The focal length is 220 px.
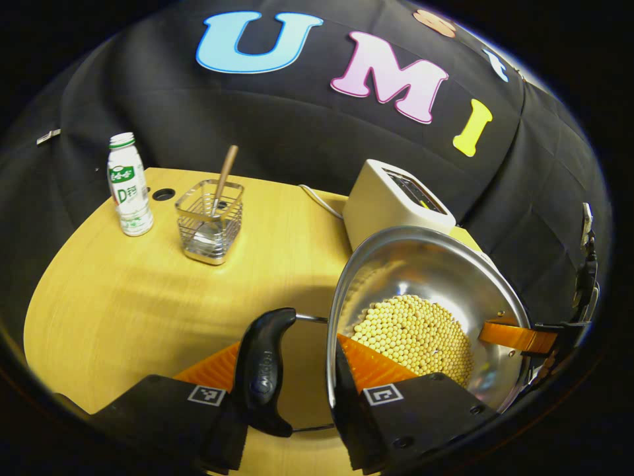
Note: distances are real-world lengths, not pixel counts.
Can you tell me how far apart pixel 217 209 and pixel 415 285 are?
0.300 metres

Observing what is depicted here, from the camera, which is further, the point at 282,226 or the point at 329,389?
the point at 282,226

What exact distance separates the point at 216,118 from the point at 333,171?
0.415m

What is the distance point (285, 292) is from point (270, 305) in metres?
0.034

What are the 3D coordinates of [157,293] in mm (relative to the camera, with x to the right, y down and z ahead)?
(-215, 85, 222)

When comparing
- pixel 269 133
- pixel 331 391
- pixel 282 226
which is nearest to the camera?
pixel 331 391

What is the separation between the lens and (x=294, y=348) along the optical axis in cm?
23.0

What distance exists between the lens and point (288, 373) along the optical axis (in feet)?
0.654

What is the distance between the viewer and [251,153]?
1.919 ft

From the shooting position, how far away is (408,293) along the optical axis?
22.8 centimetres

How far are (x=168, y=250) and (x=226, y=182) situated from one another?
0.158 meters

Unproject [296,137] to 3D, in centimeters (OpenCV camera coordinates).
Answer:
(-5.6, -34.1, 57.1)

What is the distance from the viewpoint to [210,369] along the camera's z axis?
7.4 centimetres

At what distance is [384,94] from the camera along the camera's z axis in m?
0.476

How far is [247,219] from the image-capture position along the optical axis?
41.1 cm

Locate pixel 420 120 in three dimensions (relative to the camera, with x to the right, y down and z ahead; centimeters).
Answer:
(35.0, -43.7, 54.0)

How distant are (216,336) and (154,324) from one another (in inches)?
3.38

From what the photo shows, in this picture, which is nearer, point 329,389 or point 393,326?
point 329,389

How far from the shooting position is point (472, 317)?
208 mm

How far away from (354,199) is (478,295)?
0.324m

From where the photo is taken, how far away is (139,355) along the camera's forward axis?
0.143m

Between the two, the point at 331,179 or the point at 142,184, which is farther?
the point at 331,179

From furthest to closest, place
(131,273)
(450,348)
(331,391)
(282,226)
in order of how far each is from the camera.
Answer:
(282,226) > (131,273) > (450,348) > (331,391)
